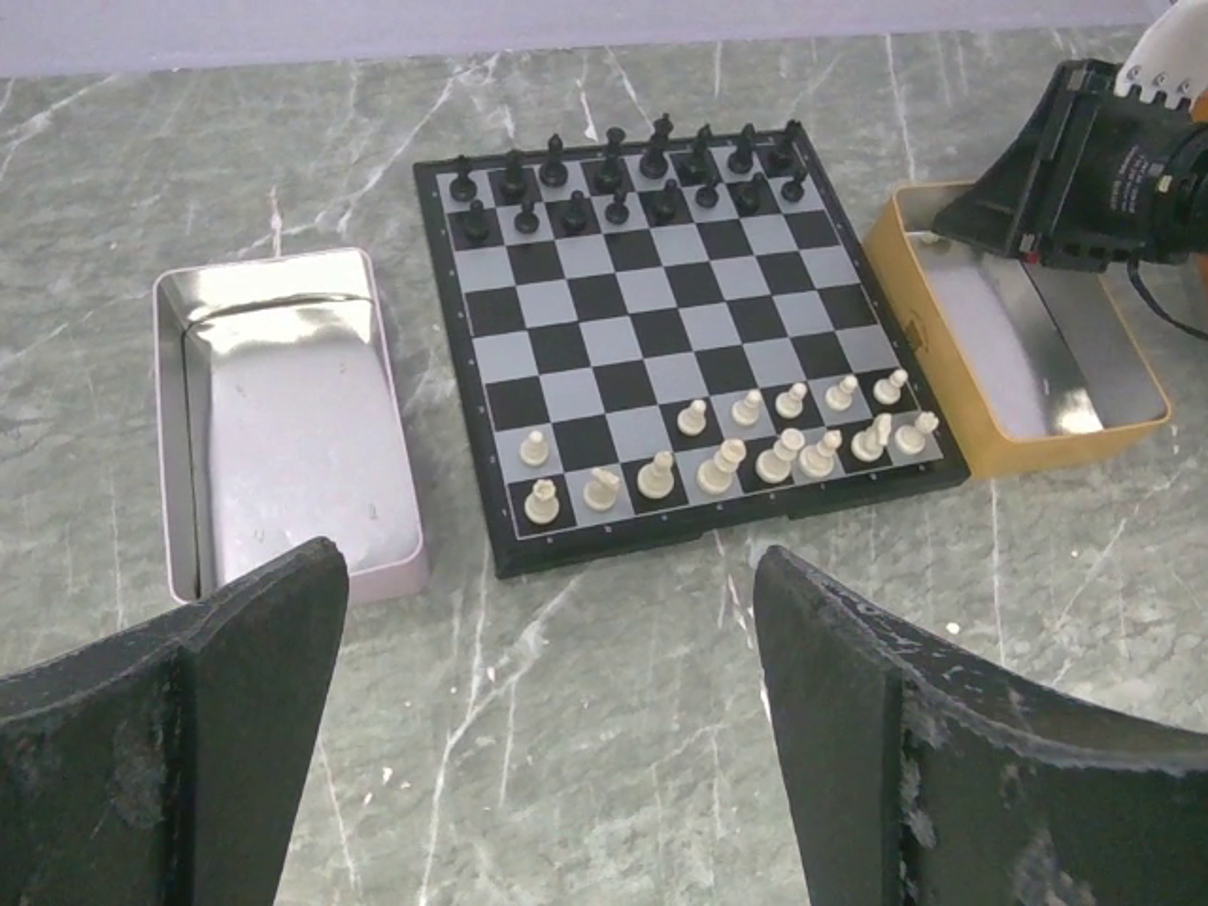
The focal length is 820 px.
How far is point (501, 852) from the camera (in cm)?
37.6
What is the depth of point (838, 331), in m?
0.510
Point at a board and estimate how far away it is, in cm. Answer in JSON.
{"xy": [635, 316], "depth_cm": 49.7}
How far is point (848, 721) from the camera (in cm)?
9.7
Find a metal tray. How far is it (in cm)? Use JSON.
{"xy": [285, 463], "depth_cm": 44.8}
